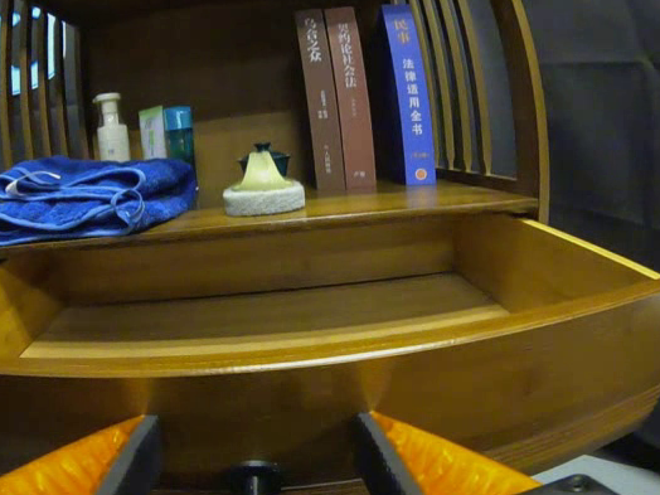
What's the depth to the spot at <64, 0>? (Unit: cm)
38.7

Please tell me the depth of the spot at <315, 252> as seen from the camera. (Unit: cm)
45.2

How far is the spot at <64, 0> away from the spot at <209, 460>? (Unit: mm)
643

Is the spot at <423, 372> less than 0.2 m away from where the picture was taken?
yes

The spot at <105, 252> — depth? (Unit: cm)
41.0

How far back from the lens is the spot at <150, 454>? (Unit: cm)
10.6

